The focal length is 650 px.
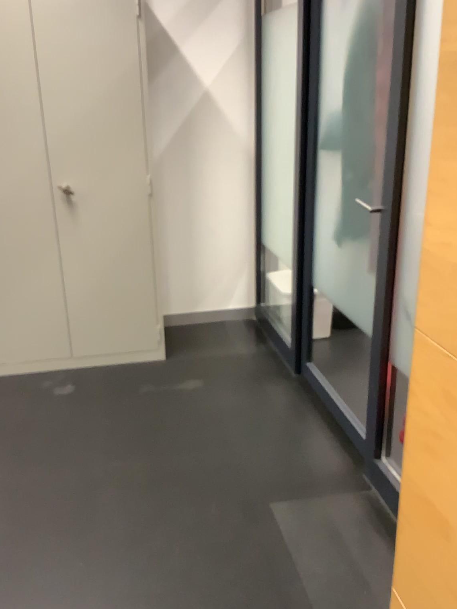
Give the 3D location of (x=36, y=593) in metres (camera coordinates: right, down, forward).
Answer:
(-0.57, 0.86, 1.90)

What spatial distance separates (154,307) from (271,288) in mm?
880

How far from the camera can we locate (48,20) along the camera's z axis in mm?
2896

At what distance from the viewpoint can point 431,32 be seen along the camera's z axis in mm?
1840

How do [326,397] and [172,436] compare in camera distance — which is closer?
[172,436]

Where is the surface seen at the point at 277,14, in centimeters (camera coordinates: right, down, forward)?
(27, -158, 358)

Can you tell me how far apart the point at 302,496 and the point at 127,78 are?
6.64ft

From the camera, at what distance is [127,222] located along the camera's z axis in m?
3.27

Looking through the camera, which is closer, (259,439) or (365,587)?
(365,587)

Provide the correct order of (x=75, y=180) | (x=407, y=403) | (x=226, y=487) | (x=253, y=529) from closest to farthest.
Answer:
(x=407, y=403) → (x=253, y=529) → (x=226, y=487) → (x=75, y=180)

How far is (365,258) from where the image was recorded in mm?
2456

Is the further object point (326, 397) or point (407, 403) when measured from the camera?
point (326, 397)

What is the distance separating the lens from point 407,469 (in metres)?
1.05

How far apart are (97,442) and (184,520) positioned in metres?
0.66

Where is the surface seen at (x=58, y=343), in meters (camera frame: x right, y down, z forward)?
(-0.90, 0.20, 3.40)

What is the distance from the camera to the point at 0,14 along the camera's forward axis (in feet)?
9.36

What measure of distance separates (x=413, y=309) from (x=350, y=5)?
6.75ft

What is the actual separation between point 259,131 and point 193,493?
2.23 m

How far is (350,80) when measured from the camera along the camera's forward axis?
246cm

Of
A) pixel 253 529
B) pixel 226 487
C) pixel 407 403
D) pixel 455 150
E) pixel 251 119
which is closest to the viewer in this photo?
pixel 455 150

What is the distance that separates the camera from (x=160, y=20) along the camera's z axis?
348 centimetres

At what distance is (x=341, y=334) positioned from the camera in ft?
12.1

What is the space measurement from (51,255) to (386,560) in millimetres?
2126
